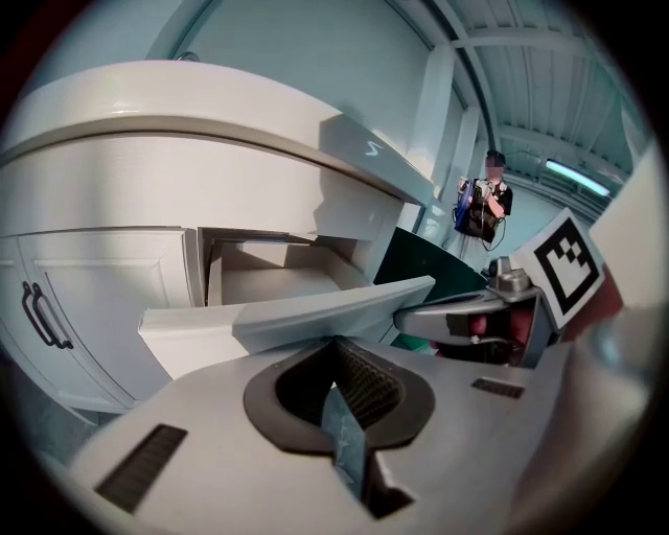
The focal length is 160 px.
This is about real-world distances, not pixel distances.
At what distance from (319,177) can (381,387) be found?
0.21 meters

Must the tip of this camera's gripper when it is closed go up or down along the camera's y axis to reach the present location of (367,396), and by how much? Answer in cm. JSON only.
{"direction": "down", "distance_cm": 2.0}

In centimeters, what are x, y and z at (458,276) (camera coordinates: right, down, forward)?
(32.7, 2.9, 34.9)

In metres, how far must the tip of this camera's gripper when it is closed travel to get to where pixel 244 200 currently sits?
0.17

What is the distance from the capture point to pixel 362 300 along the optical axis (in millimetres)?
123

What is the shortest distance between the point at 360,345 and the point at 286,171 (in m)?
0.18

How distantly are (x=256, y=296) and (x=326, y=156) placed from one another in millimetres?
223

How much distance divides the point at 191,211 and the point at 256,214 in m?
0.07

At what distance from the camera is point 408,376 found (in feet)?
0.19

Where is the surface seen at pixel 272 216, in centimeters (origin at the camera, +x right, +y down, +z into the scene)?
(-7.2, -5.7, 17.5)

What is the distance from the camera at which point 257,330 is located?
8.9 cm

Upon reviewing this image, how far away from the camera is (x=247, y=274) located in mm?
281

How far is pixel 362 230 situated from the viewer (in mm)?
264

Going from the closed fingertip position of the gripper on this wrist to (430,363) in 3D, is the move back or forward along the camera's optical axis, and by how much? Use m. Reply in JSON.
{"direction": "back", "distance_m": 0.042}

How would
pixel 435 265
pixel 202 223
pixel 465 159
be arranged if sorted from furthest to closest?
pixel 465 159 > pixel 435 265 > pixel 202 223

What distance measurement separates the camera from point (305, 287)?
1.006 feet

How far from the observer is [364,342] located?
0.323ft

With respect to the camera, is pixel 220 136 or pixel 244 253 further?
pixel 244 253

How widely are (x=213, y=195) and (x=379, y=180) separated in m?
0.20

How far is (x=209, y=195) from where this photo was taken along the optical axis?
126 millimetres

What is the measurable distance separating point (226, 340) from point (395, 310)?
0.484ft

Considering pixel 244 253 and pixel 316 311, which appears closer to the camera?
pixel 316 311

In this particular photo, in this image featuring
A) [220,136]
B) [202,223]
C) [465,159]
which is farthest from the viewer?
[465,159]

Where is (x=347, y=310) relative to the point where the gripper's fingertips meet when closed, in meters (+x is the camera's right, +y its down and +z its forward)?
(0.003, -0.019, 0.006)

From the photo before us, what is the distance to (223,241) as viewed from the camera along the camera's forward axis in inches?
9.59

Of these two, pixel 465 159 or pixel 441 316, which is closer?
pixel 441 316

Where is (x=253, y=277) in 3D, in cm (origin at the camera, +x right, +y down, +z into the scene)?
(-15.1, 2.3, 27.9)
